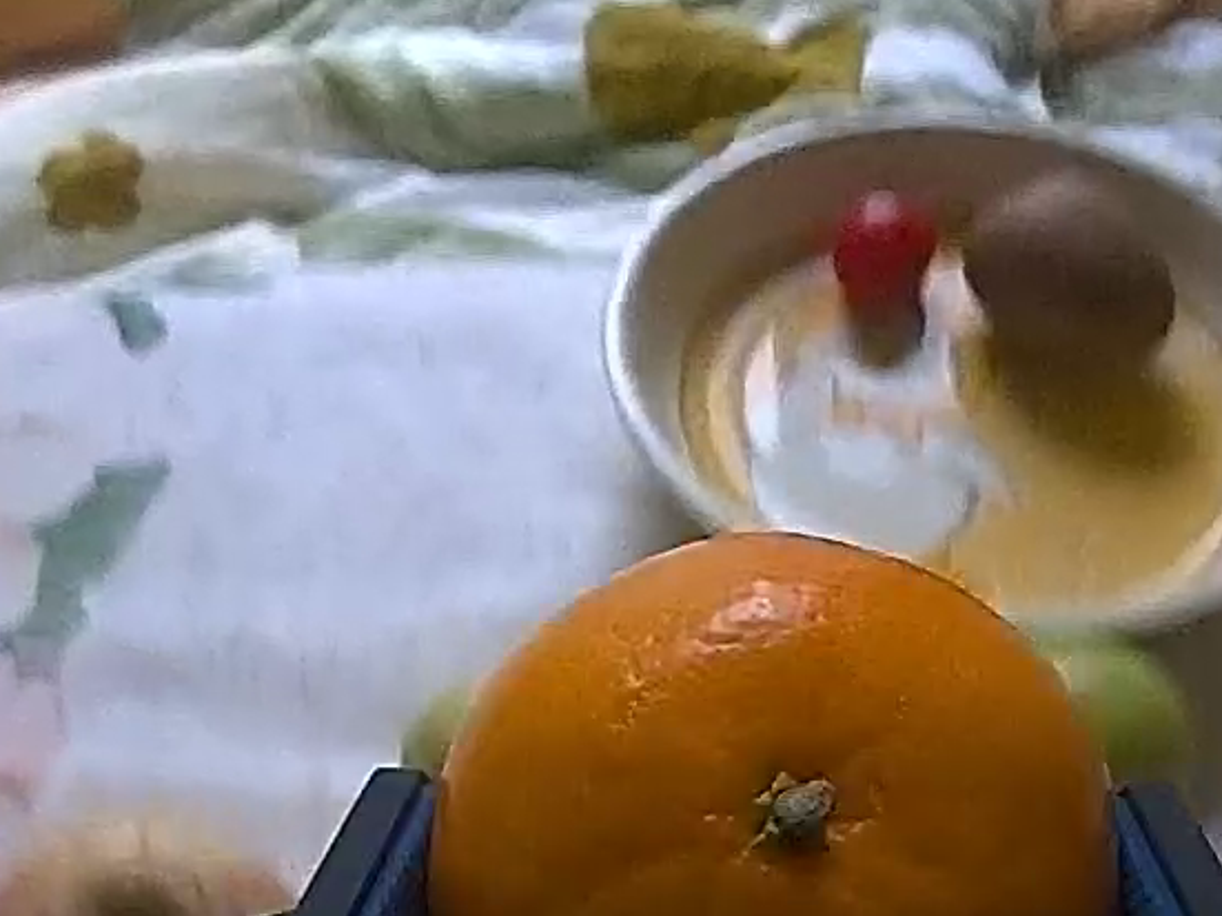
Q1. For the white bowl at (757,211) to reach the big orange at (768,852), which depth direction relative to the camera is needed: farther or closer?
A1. Closer

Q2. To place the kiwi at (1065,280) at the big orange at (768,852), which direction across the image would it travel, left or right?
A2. Left

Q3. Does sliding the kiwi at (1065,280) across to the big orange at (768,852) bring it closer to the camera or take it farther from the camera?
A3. Closer

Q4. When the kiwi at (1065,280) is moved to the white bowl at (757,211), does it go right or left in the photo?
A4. Left

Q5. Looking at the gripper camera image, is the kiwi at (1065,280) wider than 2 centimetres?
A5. Yes

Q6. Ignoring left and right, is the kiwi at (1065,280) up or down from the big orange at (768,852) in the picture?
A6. Up

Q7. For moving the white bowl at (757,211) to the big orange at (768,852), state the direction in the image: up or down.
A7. Down

